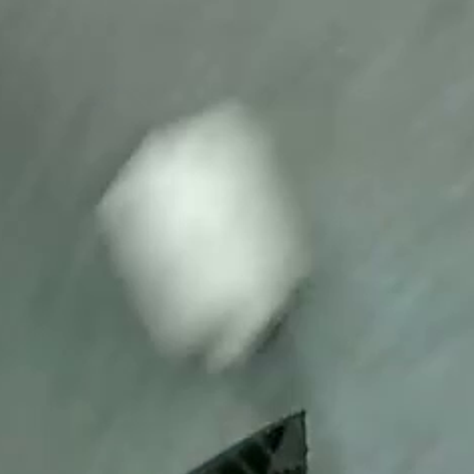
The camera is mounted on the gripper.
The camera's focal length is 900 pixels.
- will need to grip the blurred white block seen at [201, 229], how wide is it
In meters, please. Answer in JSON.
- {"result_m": 0.052}
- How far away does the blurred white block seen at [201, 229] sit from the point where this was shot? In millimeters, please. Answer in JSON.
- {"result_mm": 221}
